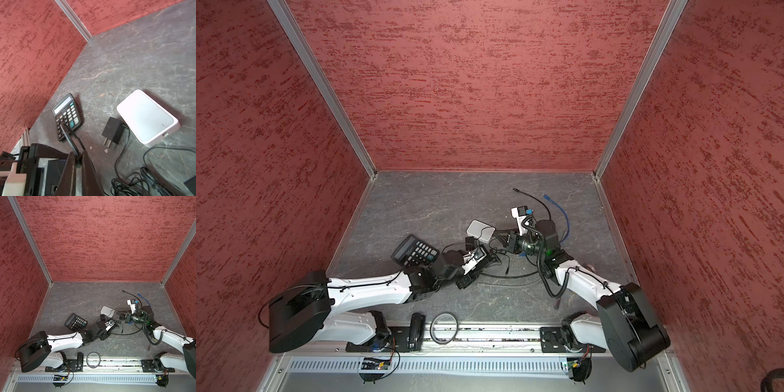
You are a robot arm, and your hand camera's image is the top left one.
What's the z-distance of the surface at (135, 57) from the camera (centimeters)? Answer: It's roughly 38.2 cm from the lens.
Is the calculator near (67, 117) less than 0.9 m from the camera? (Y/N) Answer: Y
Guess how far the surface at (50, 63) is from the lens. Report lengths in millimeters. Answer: It's about 667 mm away.
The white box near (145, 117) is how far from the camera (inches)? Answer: 9.6 in from the camera.
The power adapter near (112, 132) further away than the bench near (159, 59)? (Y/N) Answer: N
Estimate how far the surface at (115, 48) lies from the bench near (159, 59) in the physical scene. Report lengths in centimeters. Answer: About 20.7 cm, straight-line.
